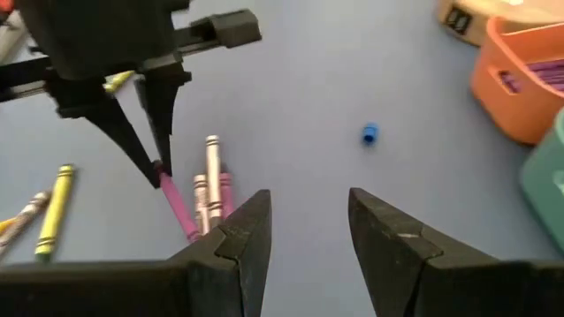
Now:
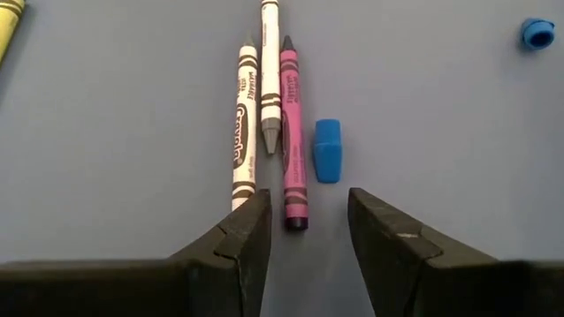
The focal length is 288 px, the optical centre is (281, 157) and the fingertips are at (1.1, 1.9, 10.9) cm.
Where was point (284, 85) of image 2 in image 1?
[223, 194]
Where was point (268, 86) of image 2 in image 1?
[213, 196]
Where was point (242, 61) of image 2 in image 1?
[196, 184]
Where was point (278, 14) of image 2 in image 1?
[218, 150]
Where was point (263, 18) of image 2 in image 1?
[208, 155]
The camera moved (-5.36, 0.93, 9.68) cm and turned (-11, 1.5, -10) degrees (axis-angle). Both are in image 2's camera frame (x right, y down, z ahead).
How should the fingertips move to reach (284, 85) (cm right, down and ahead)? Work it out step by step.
Match in image 1: (223, 194)
Lens distortion: small
Corrected for the turn = (223, 194) rotated by (11, -1.5, 10) degrees = (215, 127)
Shift in x = 215 - 284 = -69 px
Pixels from centre = 215 - 281 = -66 px
Depth = (focal length * move right - pixels from centre * move ahead) / shift = (288 * (-5.36) - (-66) * 9.68) / (-69) = (-1543.68 - (-638.88)) / (-69) = -904.8 / (-69) = 13.1 cm
Right of the camera = (x - centre x) * depth / focal length = (284 - 281) * 13.1 / 288 = 0.1 cm
Down from the camera = (y - centre y) * depth / focal length = (85 - 157) * 13.1 / 288 = -3.3 cm
Offset = (right, down, depth) - fingertips = (0.1, -3.3, 13.1) - (1.1, 1.9, 10.9) = (-1.0, -5.2, 2.2) cm
Between the fingers? no
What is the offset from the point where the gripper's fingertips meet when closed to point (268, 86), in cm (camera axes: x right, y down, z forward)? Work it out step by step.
Match in image 1: (213, 196)
Lens distortion: small
Corrected for the turn = (213, 196) rotated by (11, -1.5, 10) degrees = (204, 128)
Shift in x = 204 - 268 = -64 px
Pixels from centre = 204 - 281 = -77 px
Depth = (focal length * move right - pixels from centre * move ahead) / shift = (288 * (-5.36) - (-77) * 9.68) / (-64) = (-1543.68 - (-745.36)) / (-64) = -798.32 / (-64) = 12.5 cm
Right of the camera = (x - centre x) * depth / focal length = (268 - 281) * 12.5 / 288 = -0.6 cm
Down from the camera = (y - centre y) * depth / focal length = (86 - 157) * 12.5 / 288 = -3.1 cm
Offset = (right, down, depth) - fingertips = (-0.6, -3.1, 12.5) - (1.1, 1.9, 10.9) = (-1.7, -5.0, 1.6) cm
Between the fingers? no
